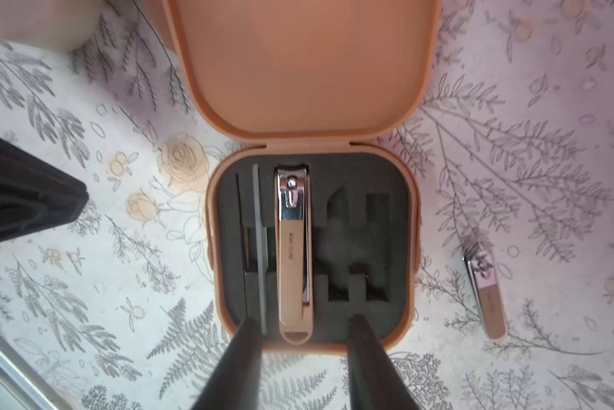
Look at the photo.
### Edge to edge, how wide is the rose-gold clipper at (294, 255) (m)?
0.019 m

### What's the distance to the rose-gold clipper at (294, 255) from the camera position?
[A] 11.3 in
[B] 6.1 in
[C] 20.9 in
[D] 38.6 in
[B] 6.1 in

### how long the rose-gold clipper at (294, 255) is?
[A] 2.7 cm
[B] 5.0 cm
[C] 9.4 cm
[C] 9.4 cm

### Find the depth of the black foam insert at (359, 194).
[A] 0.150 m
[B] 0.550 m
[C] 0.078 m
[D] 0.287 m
[A] 0.150 m

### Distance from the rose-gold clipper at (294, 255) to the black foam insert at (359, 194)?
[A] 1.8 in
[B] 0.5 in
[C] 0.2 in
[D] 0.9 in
[A] 1.8 in

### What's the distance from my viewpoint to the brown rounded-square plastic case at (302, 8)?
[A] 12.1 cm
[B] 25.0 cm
[A] 12.1 cm

